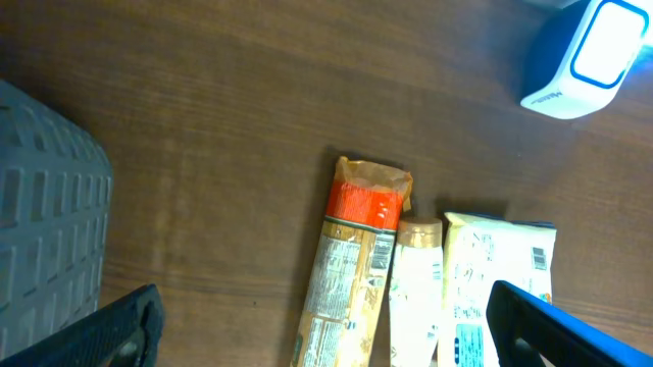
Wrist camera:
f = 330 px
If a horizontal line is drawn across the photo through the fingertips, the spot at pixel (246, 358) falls below it.
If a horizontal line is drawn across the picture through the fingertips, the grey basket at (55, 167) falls above it.
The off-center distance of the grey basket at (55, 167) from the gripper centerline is 15.5 centimeters to the left.
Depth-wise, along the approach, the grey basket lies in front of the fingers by 10.1 centimeters.
